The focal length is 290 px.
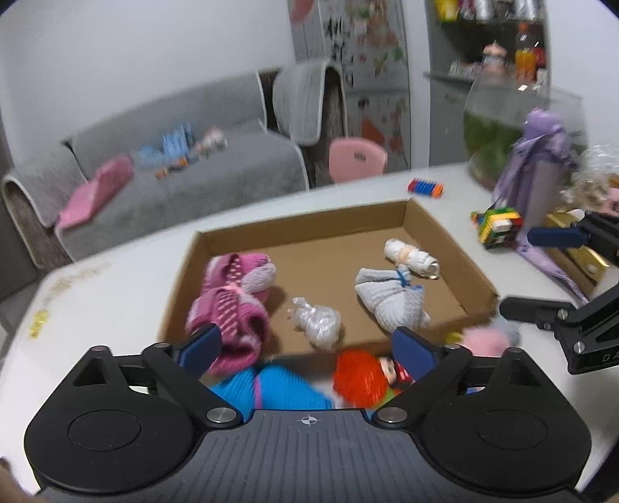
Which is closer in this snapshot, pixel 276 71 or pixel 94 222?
pixel 94 222

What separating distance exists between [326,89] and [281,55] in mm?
727

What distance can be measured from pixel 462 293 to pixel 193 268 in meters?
0.324

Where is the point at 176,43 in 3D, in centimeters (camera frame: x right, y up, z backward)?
(-74.7, 125.1, -115.7)

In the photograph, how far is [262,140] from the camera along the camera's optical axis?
1256 millimetres

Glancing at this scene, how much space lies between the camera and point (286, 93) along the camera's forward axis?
3.731ft

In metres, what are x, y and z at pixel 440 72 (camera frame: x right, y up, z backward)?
(0.619, 0.900, -1.044)

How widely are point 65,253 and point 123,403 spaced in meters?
1.379

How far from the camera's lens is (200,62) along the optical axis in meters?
1.282

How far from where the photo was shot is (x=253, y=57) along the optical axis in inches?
53.88

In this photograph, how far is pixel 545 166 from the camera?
0.281 meters

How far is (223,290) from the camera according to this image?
25.4cm

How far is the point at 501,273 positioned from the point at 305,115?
0.982 metres

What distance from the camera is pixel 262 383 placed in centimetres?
20.6

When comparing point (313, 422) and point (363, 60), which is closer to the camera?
point (313, 422)

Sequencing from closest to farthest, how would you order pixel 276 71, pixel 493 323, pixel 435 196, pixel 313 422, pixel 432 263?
pixel 313 422 < pixel 493 323 < pixel 432 263 < pixel 435 196 < pixel 276 71

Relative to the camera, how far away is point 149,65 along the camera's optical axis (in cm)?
117.2

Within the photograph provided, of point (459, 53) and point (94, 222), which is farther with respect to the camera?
point (459, 53)

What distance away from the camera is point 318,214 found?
0.404m

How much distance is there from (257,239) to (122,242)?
0.938 m

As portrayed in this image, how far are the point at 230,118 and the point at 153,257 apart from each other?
4.063ft

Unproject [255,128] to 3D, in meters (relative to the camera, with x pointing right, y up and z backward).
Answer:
(-0.285, 0.726, -1.415)

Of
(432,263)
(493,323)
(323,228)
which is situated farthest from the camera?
(323,228)
